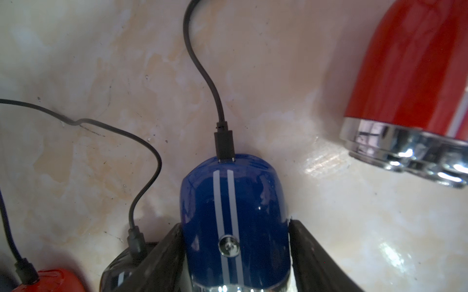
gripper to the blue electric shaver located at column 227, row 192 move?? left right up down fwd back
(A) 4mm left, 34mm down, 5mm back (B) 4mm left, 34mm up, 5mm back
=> B
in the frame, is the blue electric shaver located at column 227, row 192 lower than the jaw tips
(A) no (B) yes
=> A
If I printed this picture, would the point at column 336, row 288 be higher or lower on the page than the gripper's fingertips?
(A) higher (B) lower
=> B
